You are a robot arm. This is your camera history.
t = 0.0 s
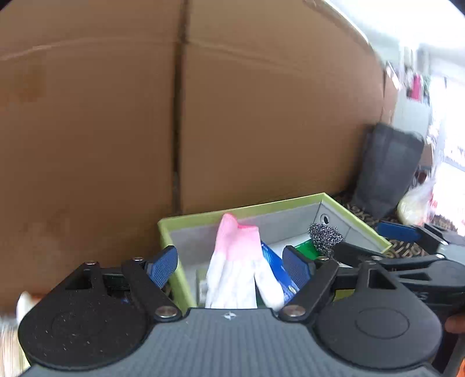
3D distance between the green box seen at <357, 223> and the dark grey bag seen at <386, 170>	0.274 m
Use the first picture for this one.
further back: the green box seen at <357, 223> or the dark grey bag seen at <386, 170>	The dark grey bag
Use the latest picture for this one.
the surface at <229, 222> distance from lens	0.275 m
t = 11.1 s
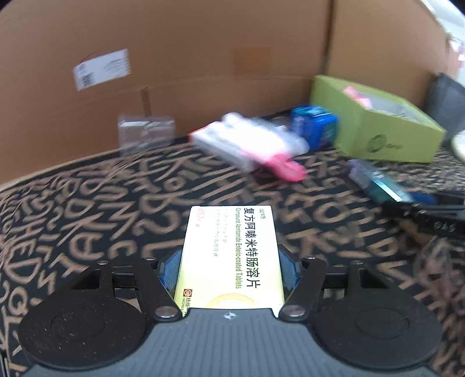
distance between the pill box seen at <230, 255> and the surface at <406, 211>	0.186 m
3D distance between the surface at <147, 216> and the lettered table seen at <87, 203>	0.084 m
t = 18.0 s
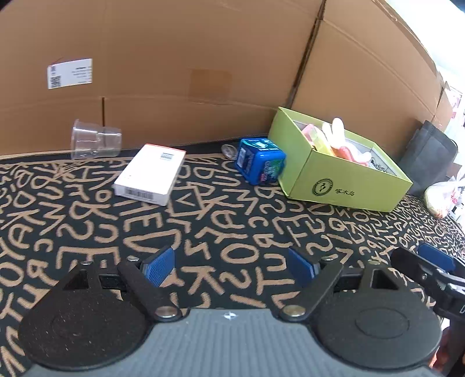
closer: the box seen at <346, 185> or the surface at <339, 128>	The box seen at <346, 185>
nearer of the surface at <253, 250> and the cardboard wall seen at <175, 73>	The surface at <253, 250>
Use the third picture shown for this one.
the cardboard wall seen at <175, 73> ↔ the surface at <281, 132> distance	0.203 m
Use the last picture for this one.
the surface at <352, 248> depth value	0.254 m
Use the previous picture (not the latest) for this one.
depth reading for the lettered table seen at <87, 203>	0.214 m
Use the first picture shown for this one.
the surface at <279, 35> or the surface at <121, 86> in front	The surface at <121, 86>
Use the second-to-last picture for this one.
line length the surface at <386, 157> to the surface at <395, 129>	0.057 m
